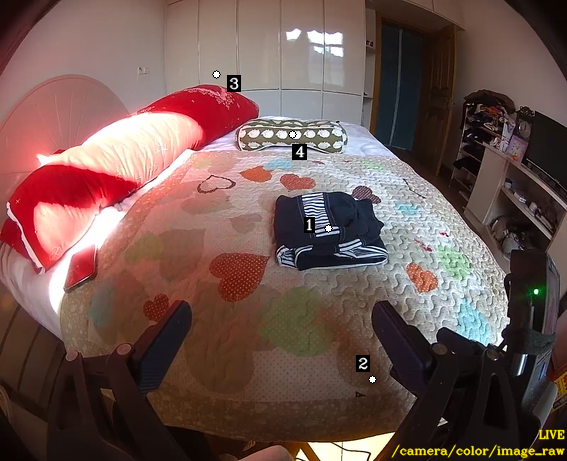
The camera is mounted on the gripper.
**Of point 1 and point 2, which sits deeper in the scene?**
point 1

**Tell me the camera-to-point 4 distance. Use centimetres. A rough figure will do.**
73 cm

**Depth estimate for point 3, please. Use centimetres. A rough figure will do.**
172 cm

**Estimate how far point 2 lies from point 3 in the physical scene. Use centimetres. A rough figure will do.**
254 cm

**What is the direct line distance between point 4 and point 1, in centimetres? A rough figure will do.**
57 cm

